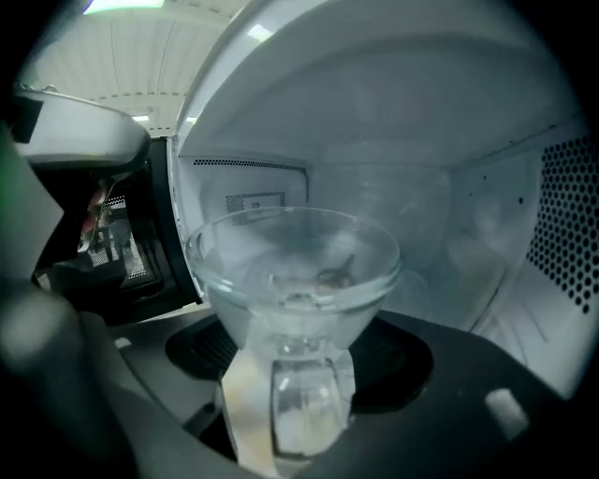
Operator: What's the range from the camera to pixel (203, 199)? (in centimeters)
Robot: Pixel (203, 199) sits about 15.9 cm away.
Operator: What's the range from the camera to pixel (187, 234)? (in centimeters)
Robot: Pixel (187, 234) sits about 15.0 cm away.
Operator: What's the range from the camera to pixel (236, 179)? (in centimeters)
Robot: Pixel (236, 179) sits about 19.7 cm away.
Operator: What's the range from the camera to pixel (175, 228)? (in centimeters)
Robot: Pixel (175, 228) sits about 14.4 cm away.
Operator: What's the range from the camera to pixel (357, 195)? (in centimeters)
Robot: Pixel (357, 195) sits about 25.7 cm away.
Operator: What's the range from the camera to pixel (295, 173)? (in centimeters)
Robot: Pixel (295, 173) sits about 28.5 cm away.
